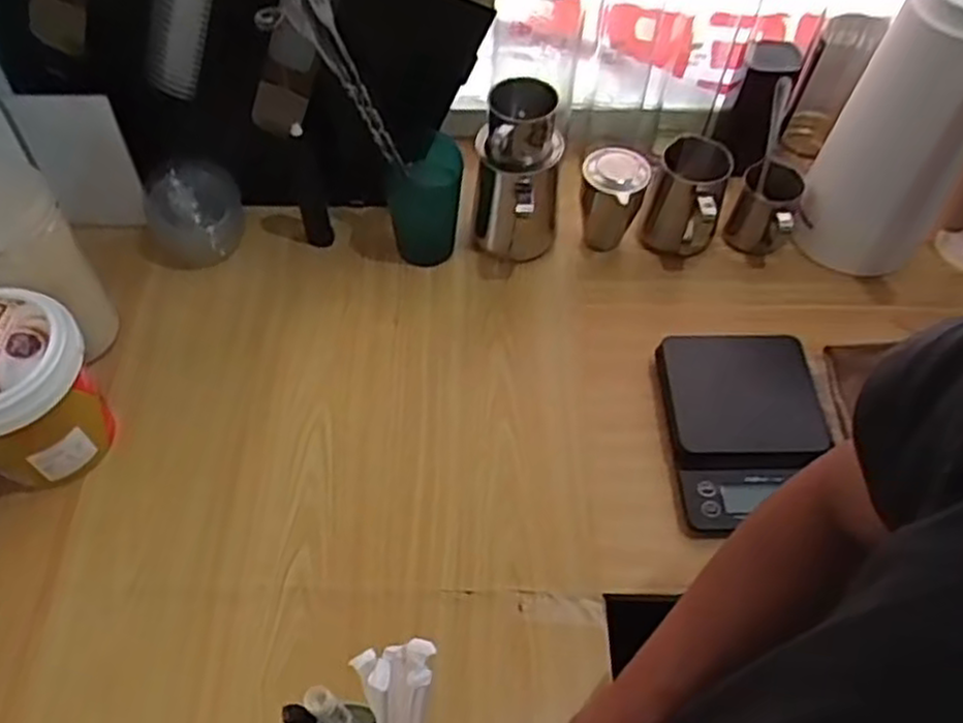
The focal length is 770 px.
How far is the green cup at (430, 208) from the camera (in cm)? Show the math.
Endpoints: (437, 133), (422, 266)
Real size ≈ 13.4 cm
Apparent size = √((437 − 422)² + (266 − 133)²) = 134 px
Distance = focal length × real size / apparent size = 770 × 13.4 / 134 = 77.0 cm
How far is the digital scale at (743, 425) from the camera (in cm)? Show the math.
Endpoints: (723, 335), (723, 538)
Real size ≈ 17.6 cm
Apparent size = 538 − 335 = 203 px
Distance = focal length × real size / apparent size = 770 × 17.6 / 203 = 66.8 cm
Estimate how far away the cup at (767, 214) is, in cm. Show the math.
Endpoints: (787, 164), (747, 257)
Real size ≈ 10.0 cm
Apparent size = √((787 − 747)² + (257 − 164)²) = 101 px
Distance = focal length × real size / apparent size = 770 × 10.0 / 101 = 76.2 cm
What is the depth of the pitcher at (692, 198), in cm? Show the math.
Endpoints: (704, 136), (671, 258)
Real size ≈ 12.5 cm
Apparent size = √((704 − 671)² + (258 − 136)²) = 126 px
Distance = focal length × real size / apparent size = 770 × 12.5 / 126 = 76.4 cm
